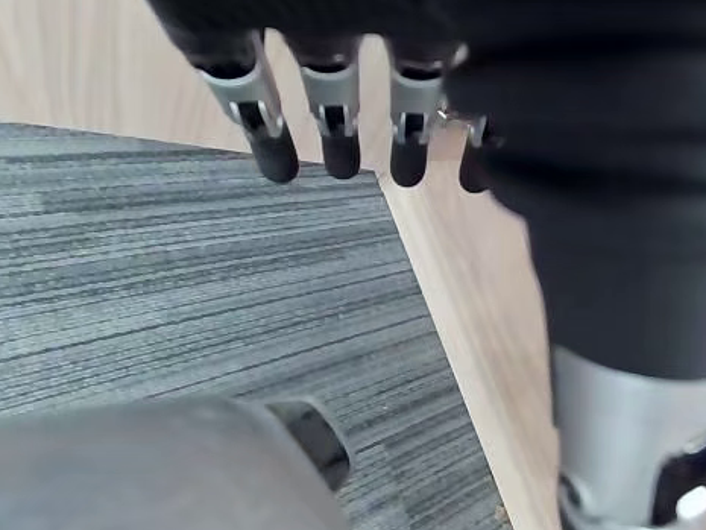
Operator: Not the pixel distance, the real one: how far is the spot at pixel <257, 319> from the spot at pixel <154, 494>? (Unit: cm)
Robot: ~42.1 centimeters.
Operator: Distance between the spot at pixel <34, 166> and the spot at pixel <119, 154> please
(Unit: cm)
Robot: ~7.1 centimeters.
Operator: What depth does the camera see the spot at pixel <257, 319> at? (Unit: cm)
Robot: ~48.8 centimeters.
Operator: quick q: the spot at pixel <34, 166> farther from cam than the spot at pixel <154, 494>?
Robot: Yes.
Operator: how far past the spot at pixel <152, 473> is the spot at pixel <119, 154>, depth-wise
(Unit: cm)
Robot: ~43.0 centimeters.
